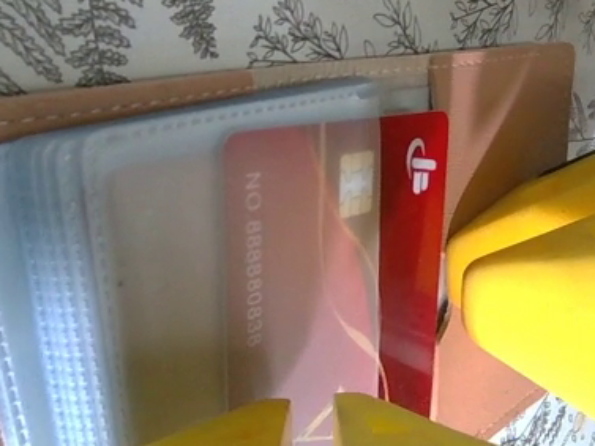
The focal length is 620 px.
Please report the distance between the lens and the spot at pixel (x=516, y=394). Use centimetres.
Roughly 18.7 centimetres from the viewpoint.
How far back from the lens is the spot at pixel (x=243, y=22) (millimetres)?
Its depth is about 100 millimetres.
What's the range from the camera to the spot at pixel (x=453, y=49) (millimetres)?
Approximately 140 millimetres.
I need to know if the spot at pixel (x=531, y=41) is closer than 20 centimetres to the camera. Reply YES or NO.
YES
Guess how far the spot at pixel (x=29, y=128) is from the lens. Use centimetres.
7.9 centimetres from the camera.
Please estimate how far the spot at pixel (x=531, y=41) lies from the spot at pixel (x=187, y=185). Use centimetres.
Roughly 12.0 centimetres in a straight line.
